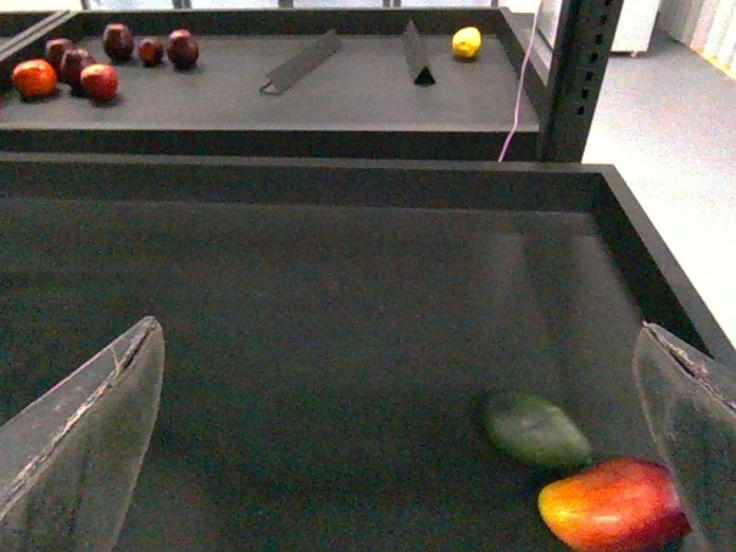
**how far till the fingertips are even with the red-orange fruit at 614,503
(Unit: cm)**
18.7

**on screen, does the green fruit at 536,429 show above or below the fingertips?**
below

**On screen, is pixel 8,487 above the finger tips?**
no

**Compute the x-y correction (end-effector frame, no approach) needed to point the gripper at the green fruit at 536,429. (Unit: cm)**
15.0 to the right / 33.4 down

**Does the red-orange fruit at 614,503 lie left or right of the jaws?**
right

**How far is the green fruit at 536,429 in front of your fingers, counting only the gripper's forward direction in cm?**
25.5

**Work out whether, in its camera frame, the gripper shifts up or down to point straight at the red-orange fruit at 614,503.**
down

